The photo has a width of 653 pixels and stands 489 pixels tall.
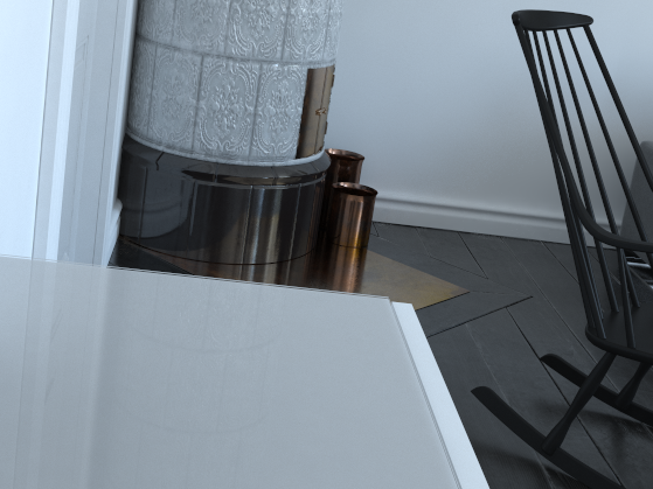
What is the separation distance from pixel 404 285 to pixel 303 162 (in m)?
0.53

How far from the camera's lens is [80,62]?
2566 mm

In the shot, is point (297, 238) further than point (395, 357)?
No

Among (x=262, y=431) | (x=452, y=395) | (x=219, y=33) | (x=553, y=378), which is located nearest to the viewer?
(x=452, y=395)

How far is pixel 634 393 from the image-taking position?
273 centimetres

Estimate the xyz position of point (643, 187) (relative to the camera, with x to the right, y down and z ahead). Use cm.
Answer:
(119, -22, 391)

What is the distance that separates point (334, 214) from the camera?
3.75 m

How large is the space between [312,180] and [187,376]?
266 inches

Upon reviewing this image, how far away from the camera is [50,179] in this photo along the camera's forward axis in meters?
1.82

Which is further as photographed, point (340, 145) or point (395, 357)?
point (395, 357)

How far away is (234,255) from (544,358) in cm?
108

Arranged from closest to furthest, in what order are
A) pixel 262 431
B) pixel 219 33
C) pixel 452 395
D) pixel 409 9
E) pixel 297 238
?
pixel 452 395, pixel 219 33, pixel 297 238, pixel 409 9, pixel 262 431

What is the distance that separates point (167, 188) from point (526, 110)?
4.98ft

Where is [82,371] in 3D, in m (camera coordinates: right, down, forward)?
(-2.33, 1.21, 9.88)

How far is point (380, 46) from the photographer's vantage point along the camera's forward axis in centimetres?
391

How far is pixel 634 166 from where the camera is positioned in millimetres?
4001

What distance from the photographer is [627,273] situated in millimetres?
2598

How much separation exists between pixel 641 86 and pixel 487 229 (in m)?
0.82

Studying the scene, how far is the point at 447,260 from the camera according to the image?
12.4 ft

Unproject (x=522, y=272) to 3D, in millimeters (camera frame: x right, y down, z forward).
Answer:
(709, 97, 3783)

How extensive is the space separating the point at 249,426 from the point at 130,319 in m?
1.55

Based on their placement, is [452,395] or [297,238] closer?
[452,395]

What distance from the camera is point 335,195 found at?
147 inches
